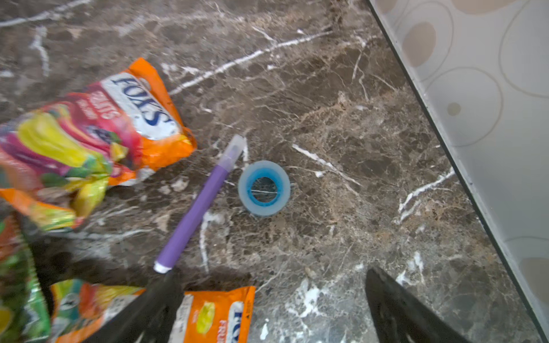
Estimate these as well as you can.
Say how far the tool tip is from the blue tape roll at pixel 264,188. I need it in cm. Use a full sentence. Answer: The fingertips are 10.9 centimeters from the blue tape roll at pixel 264,188.
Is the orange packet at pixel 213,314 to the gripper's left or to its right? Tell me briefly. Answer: Left!
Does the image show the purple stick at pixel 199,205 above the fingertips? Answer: Yes.
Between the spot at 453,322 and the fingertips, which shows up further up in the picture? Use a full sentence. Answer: In the picture, the fingertips appear further up.
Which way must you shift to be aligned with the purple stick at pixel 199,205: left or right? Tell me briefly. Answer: I'd say left.
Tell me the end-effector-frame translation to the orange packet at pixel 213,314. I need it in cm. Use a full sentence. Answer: Move 4.5 centimeters to the left, 6.6 centimeters down and 2.0 centimeters forward.
